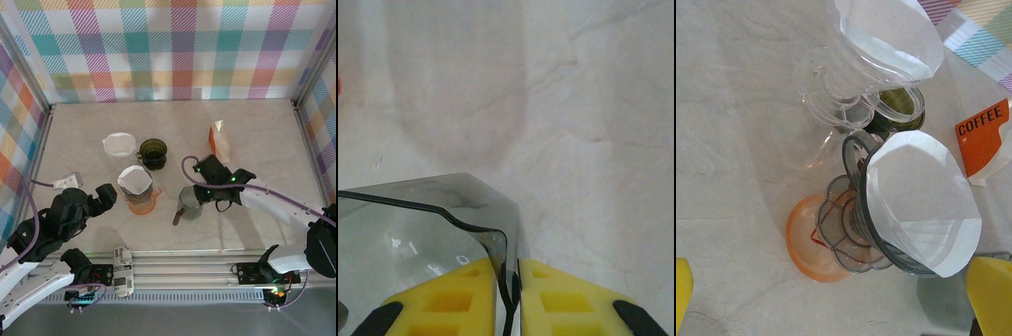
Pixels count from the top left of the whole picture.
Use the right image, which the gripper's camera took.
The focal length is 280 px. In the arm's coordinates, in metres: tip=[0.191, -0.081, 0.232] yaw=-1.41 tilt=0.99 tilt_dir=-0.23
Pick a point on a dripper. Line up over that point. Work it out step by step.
Dripper: at (860, 185)
Spot straight below the gripper: (716, 286)
Gap right in the image ≈ 0.056 m
Gap up in the image ≈ 0.060 m
Image right, in the arm's axes = (cos(yaw), sin(yaw)) = (cos(-1.41), sin(-1.41)) = (0.160, -0.987)
Image up, in the arm's axes = (-sin(yaw), cos(yaw)) = (0.987, 0.160)
Move = gap right × image right + gap up × image up = 0.056 × (0.160, -0.987) + 0.060 × (0.987, 0.160) = (0.068, -0.046) m
New position = tip + move = (0.191, -0.081) + (0.068, -0.046) = (0.259, -0.127) m
Length of the move = √(0.068² + (-0.046)²) = 0.082 m
Lined up to begin with (within 0.02 m)? 0.082 ≥ 0.02, so no
